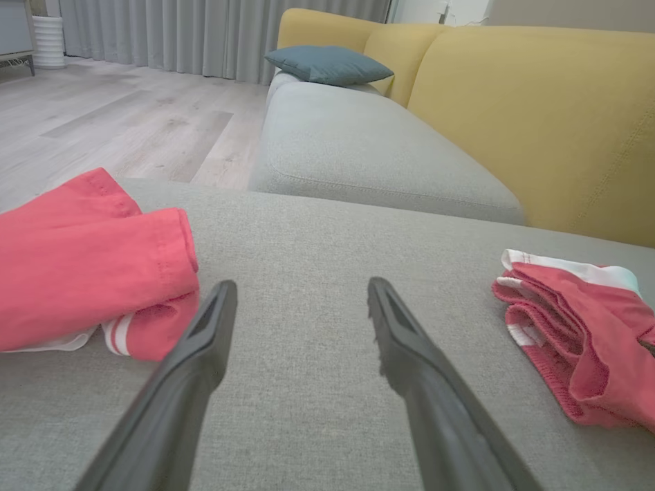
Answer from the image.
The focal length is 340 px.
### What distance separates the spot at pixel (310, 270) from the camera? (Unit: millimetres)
That's 298 millimetres.

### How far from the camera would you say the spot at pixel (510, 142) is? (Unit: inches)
About 33.6 inches from the camera.

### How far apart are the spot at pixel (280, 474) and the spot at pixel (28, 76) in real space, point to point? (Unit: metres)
Just about 3.178 metres.

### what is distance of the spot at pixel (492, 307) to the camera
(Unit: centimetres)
Looks like 30.0 centimetres.

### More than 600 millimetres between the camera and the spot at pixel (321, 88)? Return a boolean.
True

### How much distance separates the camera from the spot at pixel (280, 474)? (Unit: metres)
Roughly 0.162 metres.

